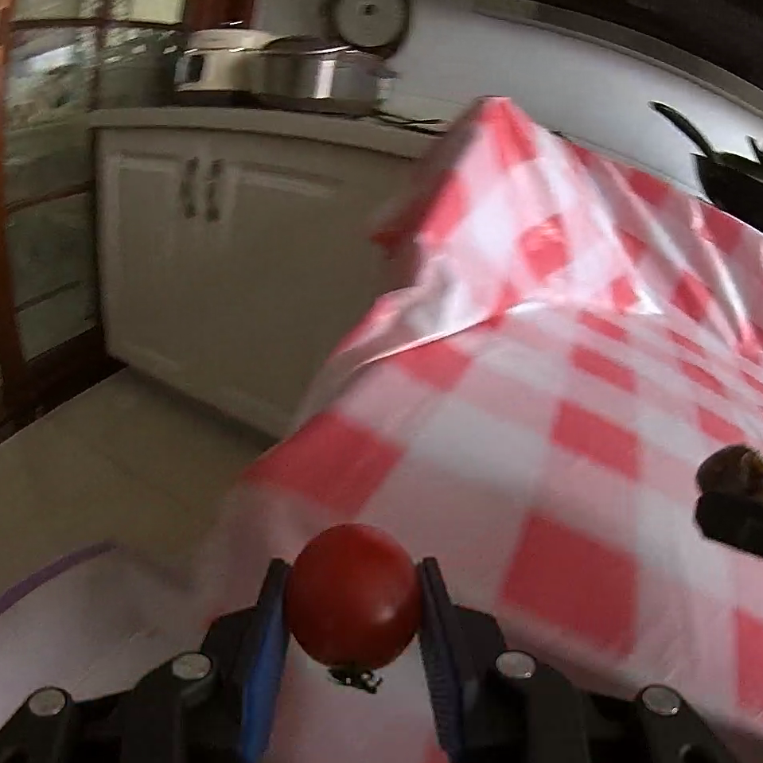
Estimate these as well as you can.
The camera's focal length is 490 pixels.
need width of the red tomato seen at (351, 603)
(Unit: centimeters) 3 cm.
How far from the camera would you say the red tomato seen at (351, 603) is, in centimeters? 10 cm.
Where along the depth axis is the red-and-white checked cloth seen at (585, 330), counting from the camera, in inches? 15 in.
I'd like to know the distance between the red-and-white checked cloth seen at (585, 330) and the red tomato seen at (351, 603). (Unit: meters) 0.38 m.
